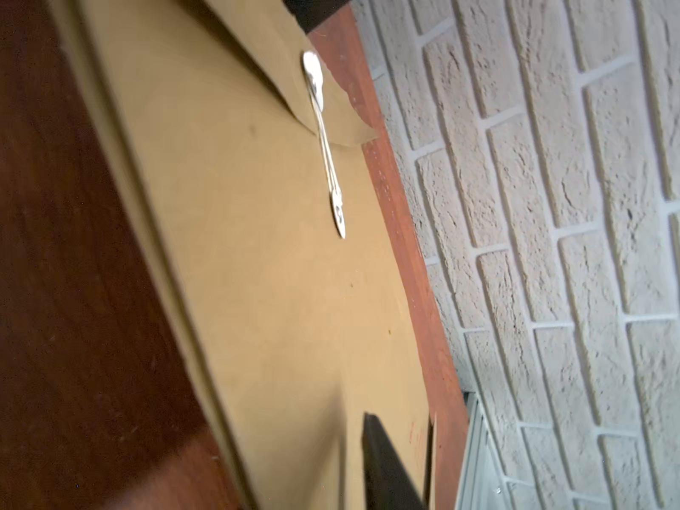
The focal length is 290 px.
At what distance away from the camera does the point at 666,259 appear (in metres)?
0.31

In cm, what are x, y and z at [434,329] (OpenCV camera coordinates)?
(12.2, 9.1, 37.1)

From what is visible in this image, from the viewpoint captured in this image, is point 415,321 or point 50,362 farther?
point 415,321

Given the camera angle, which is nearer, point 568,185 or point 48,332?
point 48,332

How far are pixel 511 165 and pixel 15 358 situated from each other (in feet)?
1.42

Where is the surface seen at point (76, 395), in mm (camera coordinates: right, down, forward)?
(-80, 40, 84)

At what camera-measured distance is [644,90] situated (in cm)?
29.0

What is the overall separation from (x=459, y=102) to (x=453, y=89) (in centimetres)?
1.6

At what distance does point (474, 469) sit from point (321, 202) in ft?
1.50

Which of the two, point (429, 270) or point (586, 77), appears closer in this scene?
point (586, 77)

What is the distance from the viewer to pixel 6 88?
8.1cm

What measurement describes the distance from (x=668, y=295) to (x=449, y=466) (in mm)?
299

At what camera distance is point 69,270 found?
3.41 inches

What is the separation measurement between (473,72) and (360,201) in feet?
0.84

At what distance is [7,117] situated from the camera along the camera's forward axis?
81mm

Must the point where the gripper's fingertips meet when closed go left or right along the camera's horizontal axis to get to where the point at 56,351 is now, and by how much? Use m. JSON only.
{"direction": "left", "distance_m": 0.082}

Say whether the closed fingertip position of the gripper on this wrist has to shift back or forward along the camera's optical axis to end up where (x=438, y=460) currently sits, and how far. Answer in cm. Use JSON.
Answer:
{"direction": "forward", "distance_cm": 21.8}

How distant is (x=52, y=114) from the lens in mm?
86

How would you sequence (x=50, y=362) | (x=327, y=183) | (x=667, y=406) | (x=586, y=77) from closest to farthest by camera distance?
(x=50, y=362) → (x=327, y=183) → (x=586, y=77) → (x=667, y=406)

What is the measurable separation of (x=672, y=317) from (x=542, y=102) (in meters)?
0.27

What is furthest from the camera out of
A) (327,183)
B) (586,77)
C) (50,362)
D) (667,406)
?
(667,406)

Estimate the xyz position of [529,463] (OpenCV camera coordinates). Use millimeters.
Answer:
(299, 310, 450)

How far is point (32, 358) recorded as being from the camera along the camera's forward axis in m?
0.08

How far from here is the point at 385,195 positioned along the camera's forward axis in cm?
32.4

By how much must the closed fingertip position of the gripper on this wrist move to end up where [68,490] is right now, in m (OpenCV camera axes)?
(-0.076, 0.010, -0.015)

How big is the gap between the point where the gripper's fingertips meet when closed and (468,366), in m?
0.43

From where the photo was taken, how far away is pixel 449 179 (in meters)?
0.40
